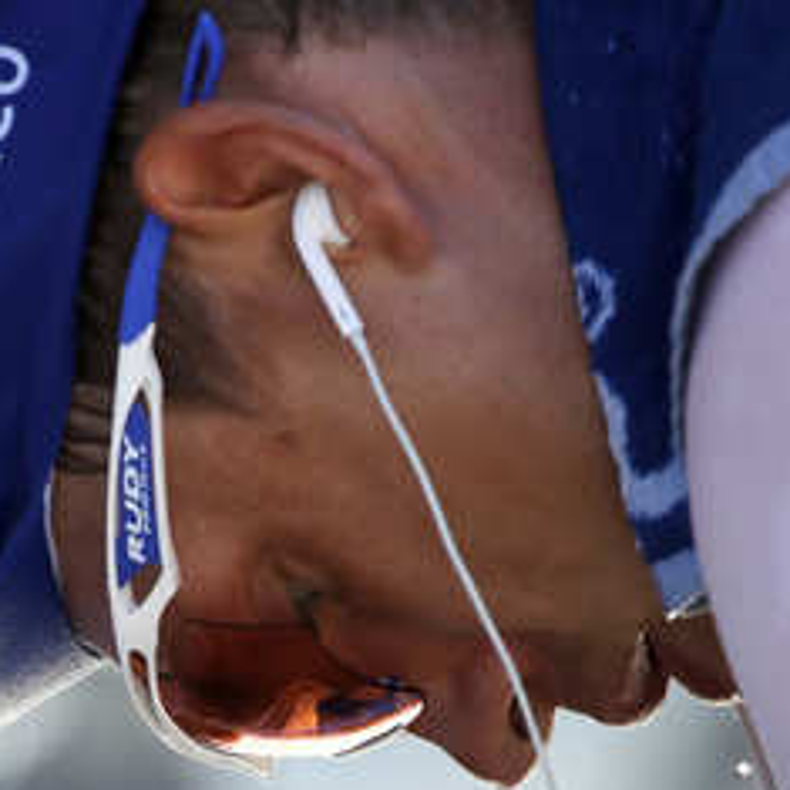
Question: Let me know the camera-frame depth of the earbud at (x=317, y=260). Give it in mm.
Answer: Roughly 889 mm.

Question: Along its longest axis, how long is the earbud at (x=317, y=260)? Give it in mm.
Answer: Roughly 32 mm.

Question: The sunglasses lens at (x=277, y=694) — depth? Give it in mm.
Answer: Roughly 1016 mm.

